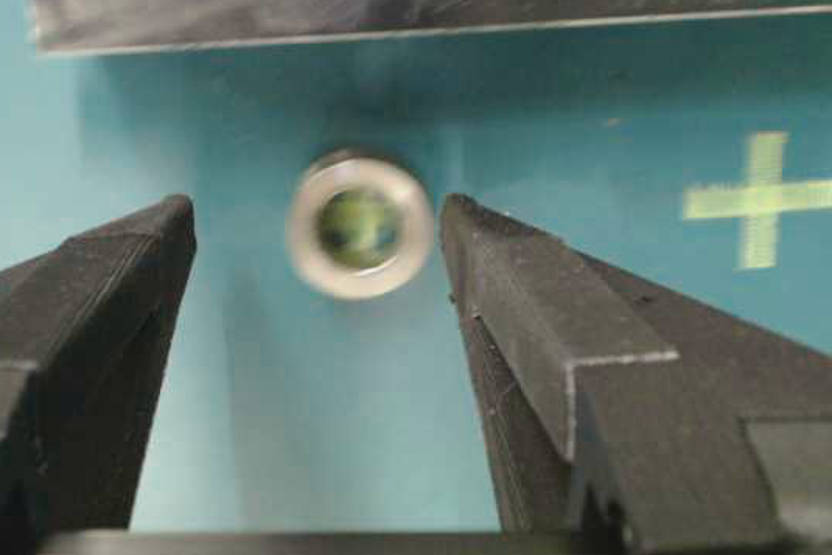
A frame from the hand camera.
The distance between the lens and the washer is 18 cm.
